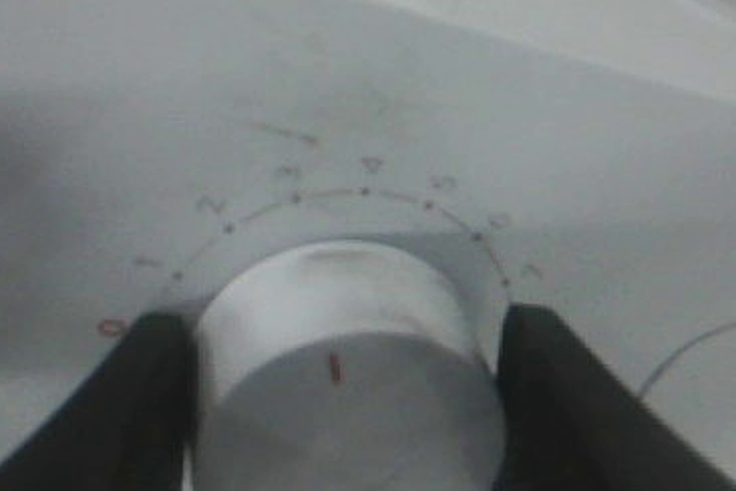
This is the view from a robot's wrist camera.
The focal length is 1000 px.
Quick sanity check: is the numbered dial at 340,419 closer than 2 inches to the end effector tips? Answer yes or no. yes
